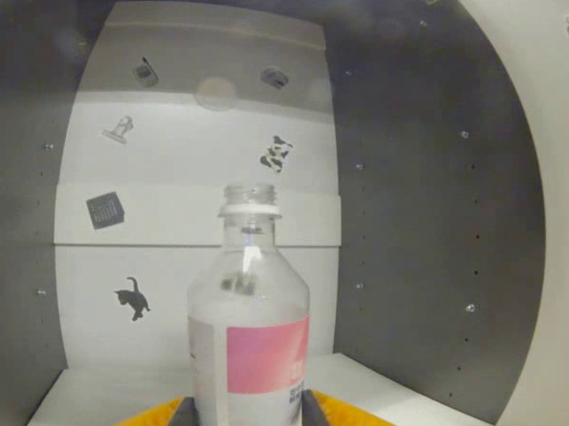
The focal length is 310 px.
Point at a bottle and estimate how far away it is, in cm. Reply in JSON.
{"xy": [251, 352], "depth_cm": 11.3}
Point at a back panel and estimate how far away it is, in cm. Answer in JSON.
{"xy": [204, 144], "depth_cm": 36.4}
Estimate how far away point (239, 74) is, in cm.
38.0
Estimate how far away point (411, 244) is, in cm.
28.4
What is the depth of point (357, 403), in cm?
25.4
